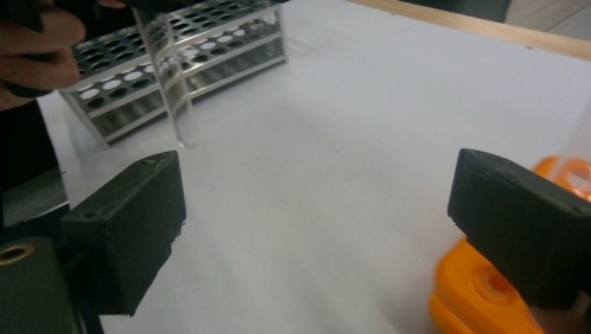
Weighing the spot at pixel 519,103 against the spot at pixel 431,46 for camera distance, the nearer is the spot at pixel 519,103.
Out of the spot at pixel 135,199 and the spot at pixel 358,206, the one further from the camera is the spot at pixel 358,206.
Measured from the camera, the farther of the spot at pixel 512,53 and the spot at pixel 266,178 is the spot at pixel 512,53.
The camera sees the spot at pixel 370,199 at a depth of 23.0 centimetres.
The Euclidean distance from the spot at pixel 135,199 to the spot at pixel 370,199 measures 18.7 centimetres.
